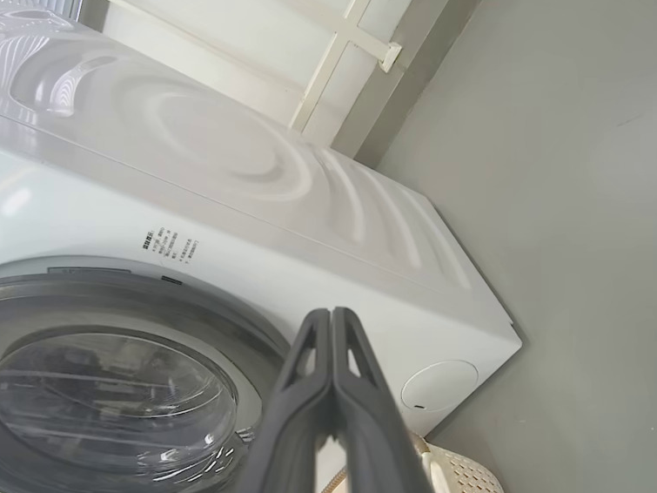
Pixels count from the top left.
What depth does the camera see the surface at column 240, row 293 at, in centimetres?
Approximately 45.1 cm.

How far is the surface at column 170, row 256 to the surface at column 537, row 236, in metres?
Approximately 0.543 m.

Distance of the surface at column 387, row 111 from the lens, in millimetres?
Approximately 1231 mm.

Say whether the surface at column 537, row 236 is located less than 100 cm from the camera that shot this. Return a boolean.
True

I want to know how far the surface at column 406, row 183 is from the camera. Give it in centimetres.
Approximately 113.6 cm.

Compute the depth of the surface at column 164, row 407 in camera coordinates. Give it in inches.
Approximately 22.4 in.

